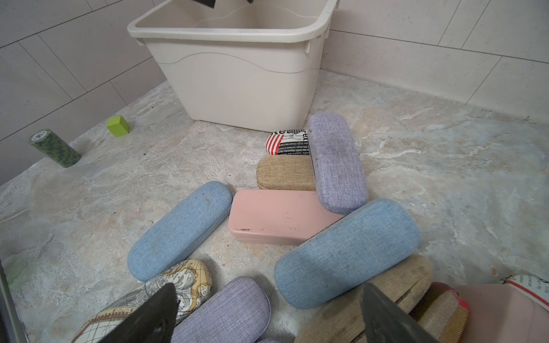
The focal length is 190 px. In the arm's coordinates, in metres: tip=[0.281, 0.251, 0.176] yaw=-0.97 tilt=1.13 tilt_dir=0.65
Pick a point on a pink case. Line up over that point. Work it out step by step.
Pink case: at (281, 217)
Where the gripper would land: (283, 323)
Error right in the picture ~ 0.004 m
Error up in the picture ~ 0.109 m
Picture right, in the arm's axes = (cos(yaw), sin(yaw)) = (cos(-0.97), sin(-0.97)) = (0.565, -0.825)
Picture up, in the arm's axes = (-sin(yaw), cos(yaw)) = (0.825, 0.565)
Move = error right * picture right + error up * picture up = 0.004 * (0.565, -0.825) + 0.109 * (0.825, 0.565) = (0.092, 0.058) m
Target = tip + move = (0.281, 0.251) + (0.092, 0.058) = (0.373, 0.309) m
Length of the move = sqrt(0.092**2 + 0.058**2) = 0.109 m
Lined up before moving (within 0.02 m)? 0.109 >= 0.02, so no
